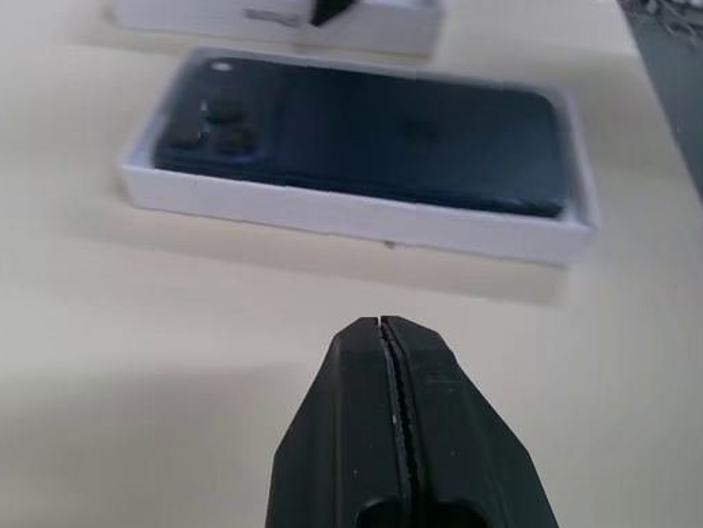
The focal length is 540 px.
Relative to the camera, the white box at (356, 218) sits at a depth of 0.191m.
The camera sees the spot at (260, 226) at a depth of 0.200m.
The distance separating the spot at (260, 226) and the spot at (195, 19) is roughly 0.152m.
